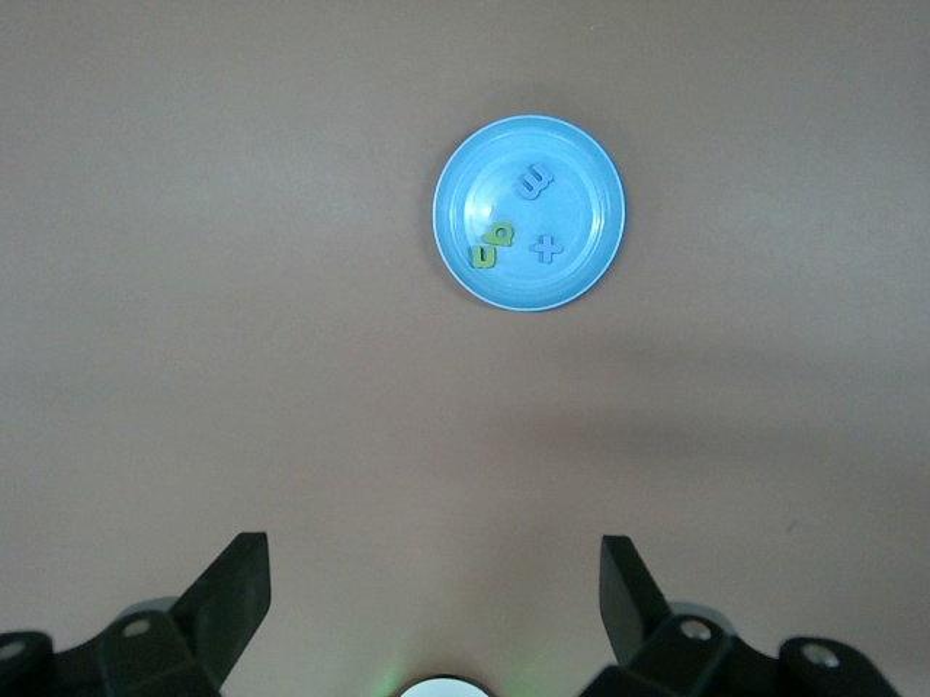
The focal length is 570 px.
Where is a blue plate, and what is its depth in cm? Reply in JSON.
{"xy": [528, 202], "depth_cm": 60.0}
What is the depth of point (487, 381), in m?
0.641
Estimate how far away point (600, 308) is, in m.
0.623
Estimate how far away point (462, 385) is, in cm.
64.3
